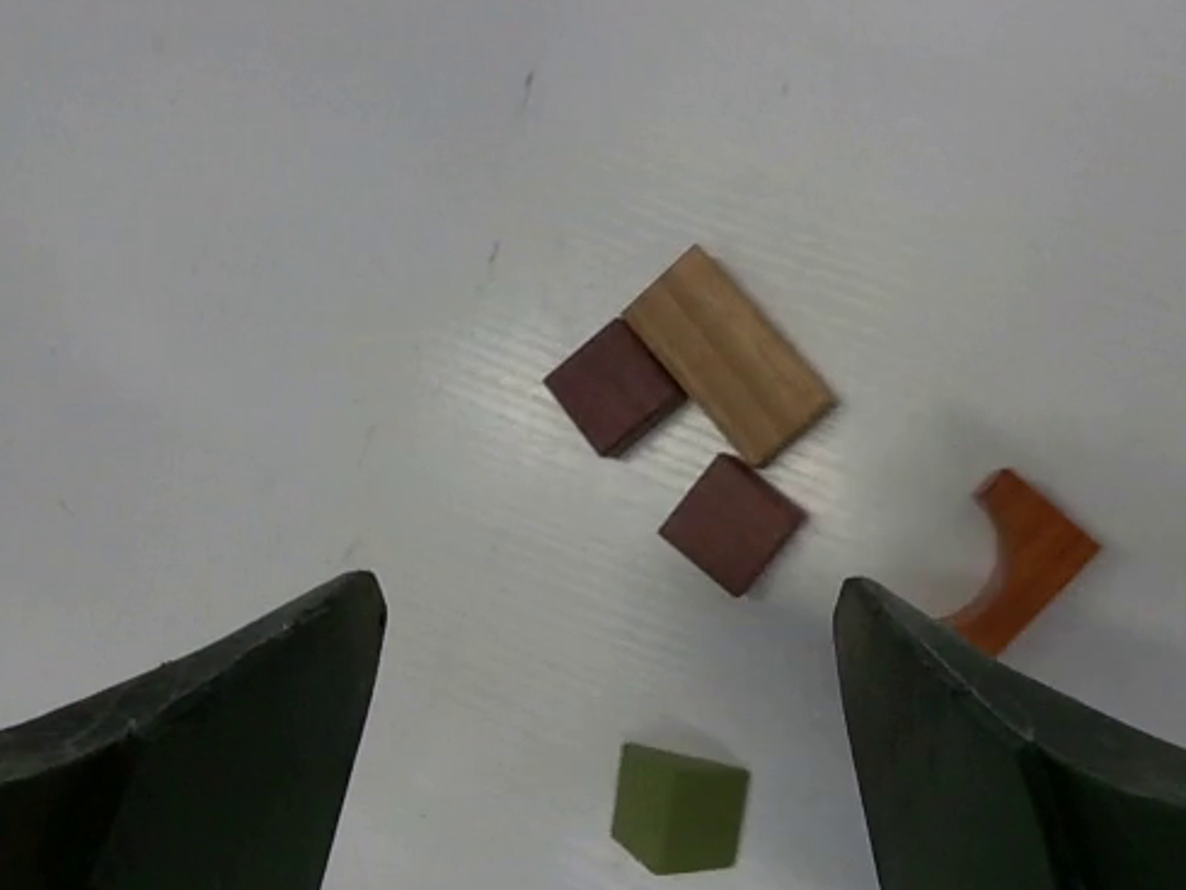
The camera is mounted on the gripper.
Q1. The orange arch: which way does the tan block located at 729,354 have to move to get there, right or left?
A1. right

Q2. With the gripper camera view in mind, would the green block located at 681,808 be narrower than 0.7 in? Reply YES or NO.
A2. NO

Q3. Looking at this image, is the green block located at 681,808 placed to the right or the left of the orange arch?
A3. left

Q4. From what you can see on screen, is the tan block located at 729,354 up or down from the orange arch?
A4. up

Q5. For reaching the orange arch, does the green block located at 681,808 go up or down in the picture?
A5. up

